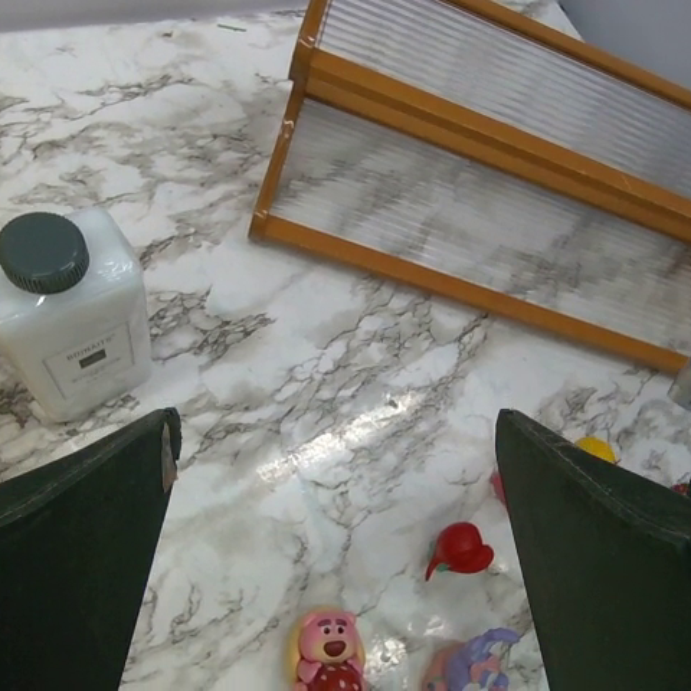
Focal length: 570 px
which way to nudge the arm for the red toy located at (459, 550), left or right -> Right
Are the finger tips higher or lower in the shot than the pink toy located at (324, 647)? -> Higher
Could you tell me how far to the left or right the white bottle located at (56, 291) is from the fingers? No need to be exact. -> Left: 13 centimeters
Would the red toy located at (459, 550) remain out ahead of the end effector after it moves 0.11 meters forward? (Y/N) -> N
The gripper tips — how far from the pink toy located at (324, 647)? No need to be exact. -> 26 centimeters
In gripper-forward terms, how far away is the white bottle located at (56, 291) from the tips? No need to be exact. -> 10 centimeters
